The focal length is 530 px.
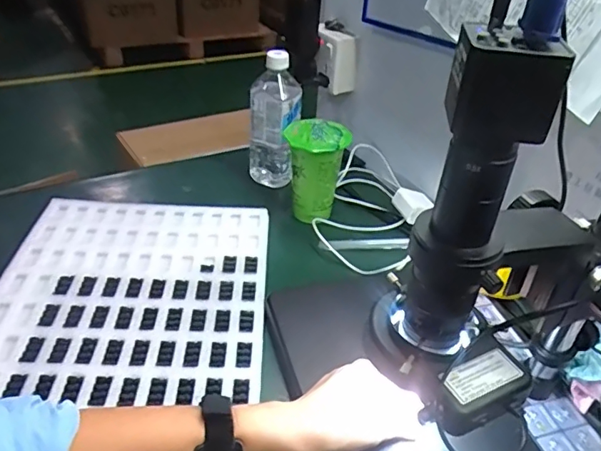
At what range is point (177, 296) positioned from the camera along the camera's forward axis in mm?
589

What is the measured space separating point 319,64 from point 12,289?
1.753 ft

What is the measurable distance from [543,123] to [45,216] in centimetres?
62.1

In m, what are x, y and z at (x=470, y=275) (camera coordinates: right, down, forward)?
(0.106, 0.031, 0.328)

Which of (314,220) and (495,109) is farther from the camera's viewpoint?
(314,220)

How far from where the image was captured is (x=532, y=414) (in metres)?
0.47

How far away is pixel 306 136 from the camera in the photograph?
670 mm

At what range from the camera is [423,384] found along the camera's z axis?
0.35 m

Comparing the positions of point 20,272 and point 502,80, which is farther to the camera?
point 20,272

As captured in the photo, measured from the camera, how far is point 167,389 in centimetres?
49.2

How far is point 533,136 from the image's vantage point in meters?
0.28

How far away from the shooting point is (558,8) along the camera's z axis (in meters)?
0.25

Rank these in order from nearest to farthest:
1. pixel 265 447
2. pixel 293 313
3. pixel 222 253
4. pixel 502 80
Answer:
pixel 502 80
pixel 265 447
pixel 293 313
pixel 222 253

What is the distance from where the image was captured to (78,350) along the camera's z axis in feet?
1.71

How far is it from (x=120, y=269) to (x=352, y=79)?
460mm

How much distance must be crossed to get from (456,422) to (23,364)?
39.9cm

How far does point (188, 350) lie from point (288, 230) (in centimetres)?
25.5

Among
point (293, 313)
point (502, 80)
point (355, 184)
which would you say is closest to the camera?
point (502, 80)

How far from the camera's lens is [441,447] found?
44.8cm

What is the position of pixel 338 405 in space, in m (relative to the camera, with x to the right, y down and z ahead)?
(0.031, 0.146, 0.426)

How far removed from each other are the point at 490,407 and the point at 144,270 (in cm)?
41.9

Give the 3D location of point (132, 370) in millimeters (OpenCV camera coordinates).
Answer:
(-163, 140, 509)

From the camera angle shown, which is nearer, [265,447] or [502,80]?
[502,80]
